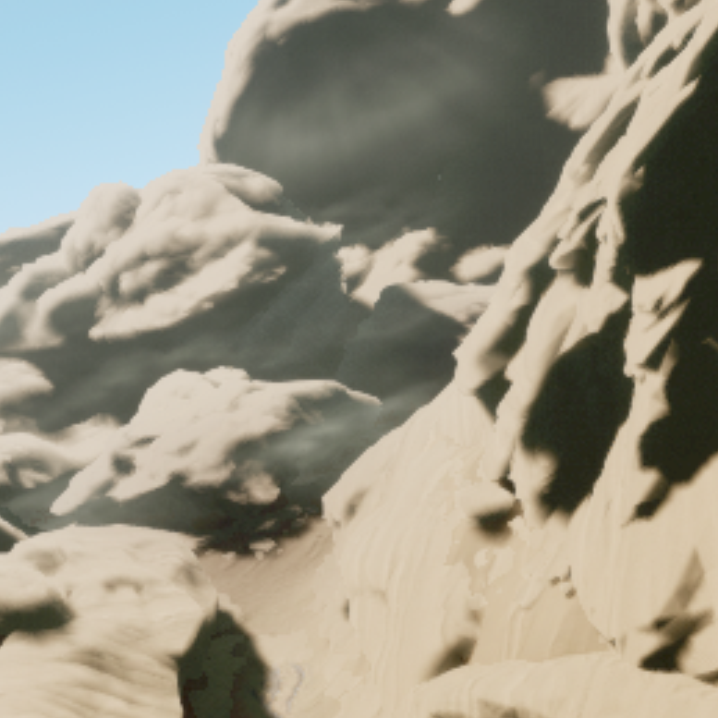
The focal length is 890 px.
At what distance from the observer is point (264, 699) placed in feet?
92.5

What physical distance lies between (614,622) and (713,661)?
2253 millimetres

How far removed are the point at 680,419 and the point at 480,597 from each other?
753 cm

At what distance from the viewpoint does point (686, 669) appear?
16.5 meters

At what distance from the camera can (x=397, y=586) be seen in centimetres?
2574

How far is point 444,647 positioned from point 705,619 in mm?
8301

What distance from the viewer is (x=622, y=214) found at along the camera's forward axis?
17993 millimetres

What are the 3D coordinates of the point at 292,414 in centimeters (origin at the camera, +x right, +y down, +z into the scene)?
(-392, 324, 4925)

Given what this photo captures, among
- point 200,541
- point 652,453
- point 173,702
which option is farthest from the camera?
point 200,541

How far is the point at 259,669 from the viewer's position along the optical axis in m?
30.6

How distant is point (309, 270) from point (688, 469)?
6028cm

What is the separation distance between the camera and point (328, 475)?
49.6 metres

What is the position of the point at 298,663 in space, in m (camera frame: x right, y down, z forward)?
(-2.24, 10.82, 30.53)

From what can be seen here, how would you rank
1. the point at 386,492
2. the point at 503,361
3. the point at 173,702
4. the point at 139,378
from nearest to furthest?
the point at 173,702, the point at 503,361, the point at 386,492, the point at 139,378

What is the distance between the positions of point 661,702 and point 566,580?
16.3 ft

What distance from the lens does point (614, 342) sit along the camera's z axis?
20864mm

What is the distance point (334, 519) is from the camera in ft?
118

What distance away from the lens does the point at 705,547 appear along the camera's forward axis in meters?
16.9

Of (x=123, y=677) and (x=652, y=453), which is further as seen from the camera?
(x=123, y=677)

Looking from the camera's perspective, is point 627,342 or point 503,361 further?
point 503,361

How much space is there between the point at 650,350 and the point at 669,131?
4073mm

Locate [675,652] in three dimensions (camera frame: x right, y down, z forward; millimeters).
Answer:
(5655, 5435, 16740)
